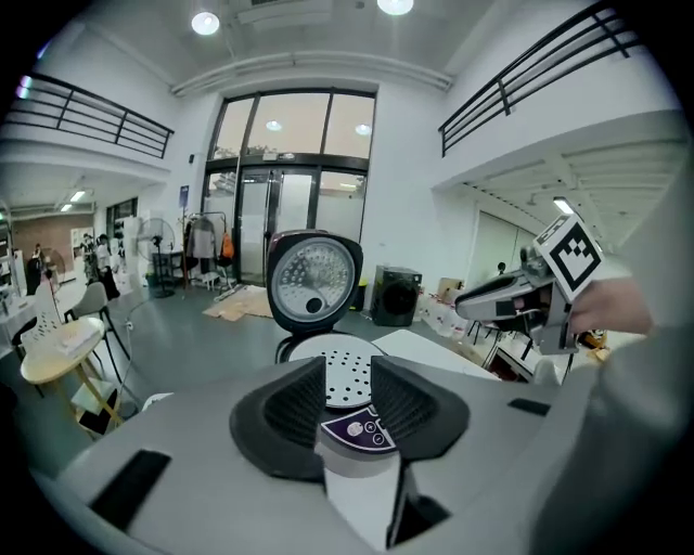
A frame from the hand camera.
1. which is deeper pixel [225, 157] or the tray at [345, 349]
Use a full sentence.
Looking at pixel [225, 157] and the tray at [345, 349], the one further back is pixel [225, 157].
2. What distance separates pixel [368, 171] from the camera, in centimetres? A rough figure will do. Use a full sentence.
The distance from the camera to pixel [368, 171] is 271 centimetres.
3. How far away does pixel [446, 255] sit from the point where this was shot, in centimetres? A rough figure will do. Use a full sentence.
Relative to the camera, pixel [446, 255] sits at a depth of 293 centimetres.
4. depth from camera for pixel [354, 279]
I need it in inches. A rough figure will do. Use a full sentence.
The distance from the camera to pixel [354, 279] is 19 inches.
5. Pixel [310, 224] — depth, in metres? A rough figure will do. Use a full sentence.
The range from the camera to pixel [310, 224] is 2.96 metres.
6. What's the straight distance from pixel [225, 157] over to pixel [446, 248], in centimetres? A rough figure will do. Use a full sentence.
The 3D distance between pixel [225, 157] and pixel [446, 248] comes to 494 centimetres.
